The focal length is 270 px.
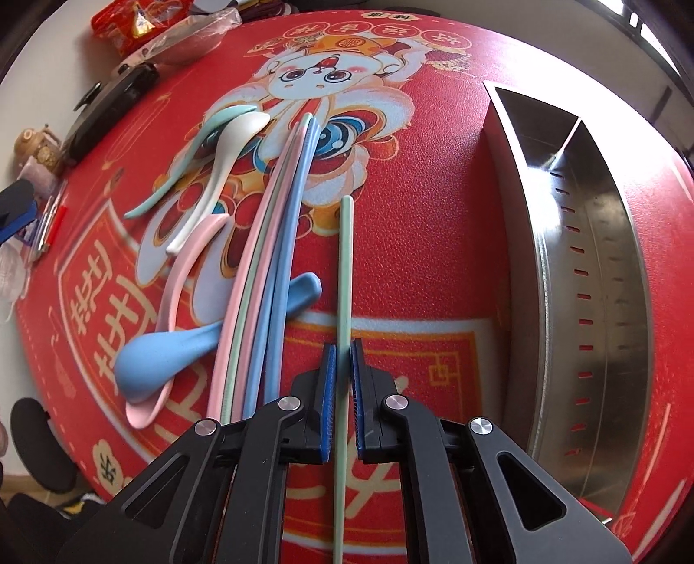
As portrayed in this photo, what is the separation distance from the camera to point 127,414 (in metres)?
0.110

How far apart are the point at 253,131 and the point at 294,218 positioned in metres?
0.100

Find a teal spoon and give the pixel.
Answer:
[191, 152]

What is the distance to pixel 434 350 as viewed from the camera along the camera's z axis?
123 millimetres

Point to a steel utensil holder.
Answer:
(586, 260)

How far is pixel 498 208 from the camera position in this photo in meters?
0.141

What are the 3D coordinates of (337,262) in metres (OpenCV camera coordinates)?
(-0.003, -0.014, 0.144)

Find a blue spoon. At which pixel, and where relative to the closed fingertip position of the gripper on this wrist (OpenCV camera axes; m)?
[174,347], offset (-0.090, -0.005, -0.010)

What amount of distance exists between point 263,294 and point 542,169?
0.211 m

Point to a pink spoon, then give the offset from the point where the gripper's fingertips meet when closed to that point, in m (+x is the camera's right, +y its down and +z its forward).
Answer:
(182,269), offset (-0.092, -0.047, 0.005)

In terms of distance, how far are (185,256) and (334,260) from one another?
0.289 feet

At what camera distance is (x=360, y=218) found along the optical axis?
15.0 centimetres

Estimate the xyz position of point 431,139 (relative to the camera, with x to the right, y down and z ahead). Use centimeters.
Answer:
(6.4, -10.7, 16.3)

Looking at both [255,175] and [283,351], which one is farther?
[255,175]

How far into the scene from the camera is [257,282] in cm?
13.1

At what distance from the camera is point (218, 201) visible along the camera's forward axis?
0.171 metres

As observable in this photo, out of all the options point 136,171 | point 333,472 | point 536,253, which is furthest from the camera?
point 136,171

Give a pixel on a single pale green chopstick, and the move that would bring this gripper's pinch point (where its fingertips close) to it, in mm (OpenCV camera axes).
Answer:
(346, 260), offset (1, -51, 9)

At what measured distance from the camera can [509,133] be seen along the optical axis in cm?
11.0

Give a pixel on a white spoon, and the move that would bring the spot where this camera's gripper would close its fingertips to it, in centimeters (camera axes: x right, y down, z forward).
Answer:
(217, 174), offset (-9.3, -12.0, 4.0)

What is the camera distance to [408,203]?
0.489 feet

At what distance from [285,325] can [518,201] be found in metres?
0.138
